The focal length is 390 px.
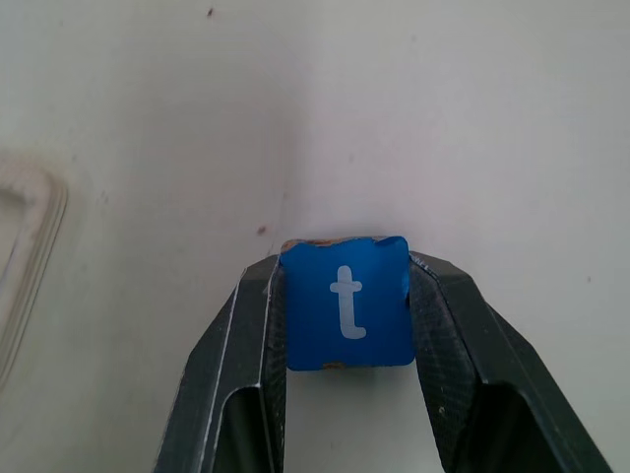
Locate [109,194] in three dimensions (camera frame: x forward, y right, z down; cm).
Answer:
(10.8, -5.6, -1.1)

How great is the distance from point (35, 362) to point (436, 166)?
4.77 inches

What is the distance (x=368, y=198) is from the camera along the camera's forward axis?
112 millimetres

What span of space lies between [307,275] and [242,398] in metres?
0.04

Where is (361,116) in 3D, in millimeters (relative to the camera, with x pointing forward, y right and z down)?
(115, 15, -35)

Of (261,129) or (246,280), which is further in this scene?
(261,129)

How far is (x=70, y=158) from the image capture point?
4.29 inches

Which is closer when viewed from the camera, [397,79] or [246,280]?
[246,280]

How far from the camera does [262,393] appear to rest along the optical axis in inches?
2.34

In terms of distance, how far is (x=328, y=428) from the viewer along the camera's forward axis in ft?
0.32

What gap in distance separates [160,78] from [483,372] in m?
0.11

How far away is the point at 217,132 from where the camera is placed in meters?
0.11

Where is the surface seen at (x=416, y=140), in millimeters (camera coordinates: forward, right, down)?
(114, 32, -28)

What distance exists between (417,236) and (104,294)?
8.8cm

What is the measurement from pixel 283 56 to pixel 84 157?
0.07 meters

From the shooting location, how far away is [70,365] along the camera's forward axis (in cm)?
10.0

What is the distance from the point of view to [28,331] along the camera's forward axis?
0.10 meters

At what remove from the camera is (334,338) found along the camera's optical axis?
0.09 metres

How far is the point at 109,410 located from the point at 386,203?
0.302ft

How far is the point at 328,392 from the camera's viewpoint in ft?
0.33
